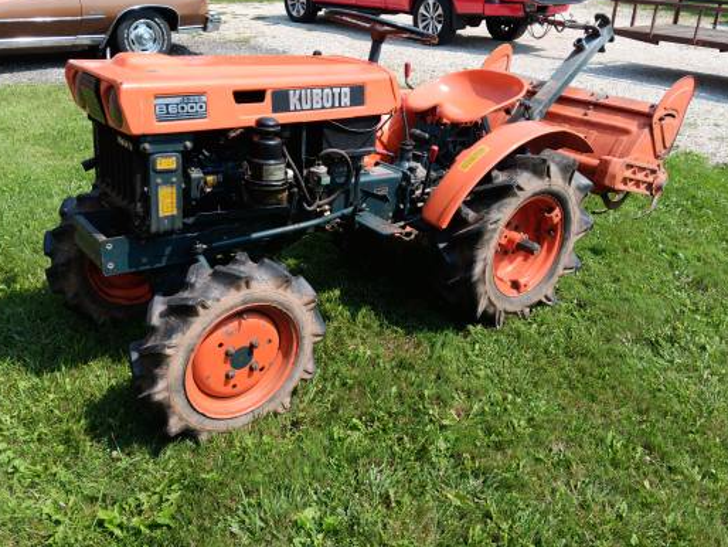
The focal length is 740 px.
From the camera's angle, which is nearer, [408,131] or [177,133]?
[177,133]

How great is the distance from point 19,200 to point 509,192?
3.51 metres

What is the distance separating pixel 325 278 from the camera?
4.36 m

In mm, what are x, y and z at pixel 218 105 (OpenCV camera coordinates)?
(-576, -666, 2956)

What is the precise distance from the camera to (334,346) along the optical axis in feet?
12.2

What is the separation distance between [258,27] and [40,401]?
11.5 m

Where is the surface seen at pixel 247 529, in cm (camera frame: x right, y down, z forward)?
(-41, 90, 262)

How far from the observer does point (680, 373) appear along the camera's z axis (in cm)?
370

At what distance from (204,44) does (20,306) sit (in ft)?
28.7

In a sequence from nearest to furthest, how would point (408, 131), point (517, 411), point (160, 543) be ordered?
point (160, 543)
point (517, 411)
point (408, 131)

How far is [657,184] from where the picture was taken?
4660mm

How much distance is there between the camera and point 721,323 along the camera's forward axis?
13.7ft

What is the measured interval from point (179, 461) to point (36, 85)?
24.1 ft

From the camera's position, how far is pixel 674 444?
3.20 meters

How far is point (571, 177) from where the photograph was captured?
161 inches

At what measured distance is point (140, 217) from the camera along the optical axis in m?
3.01

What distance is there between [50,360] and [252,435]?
114 centimetres

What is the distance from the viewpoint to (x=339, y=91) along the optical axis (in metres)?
3.33

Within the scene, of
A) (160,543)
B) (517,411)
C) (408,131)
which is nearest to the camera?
(160,543)

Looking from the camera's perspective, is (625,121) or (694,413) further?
(625,121)

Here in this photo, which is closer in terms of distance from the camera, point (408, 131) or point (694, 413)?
point (694, 413)

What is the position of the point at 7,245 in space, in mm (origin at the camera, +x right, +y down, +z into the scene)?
(-2190, -170, 4576)

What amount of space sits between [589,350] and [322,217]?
60.2 inches
